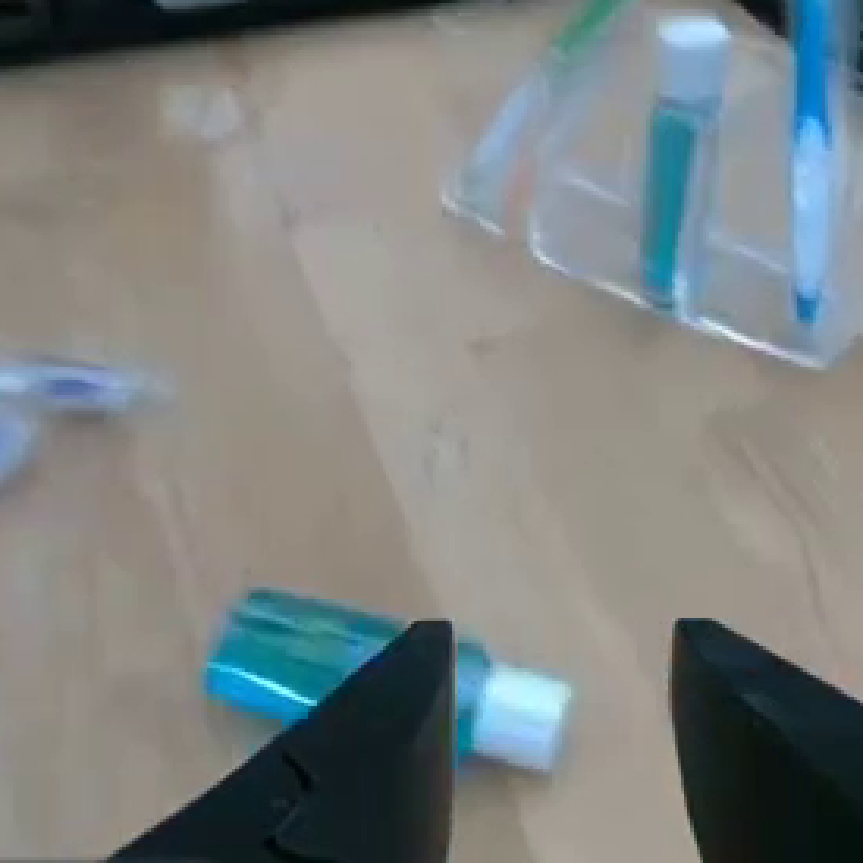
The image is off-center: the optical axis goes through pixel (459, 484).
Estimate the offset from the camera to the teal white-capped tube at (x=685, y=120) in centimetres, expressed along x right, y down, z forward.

(7.4, -12.1, 33.6)

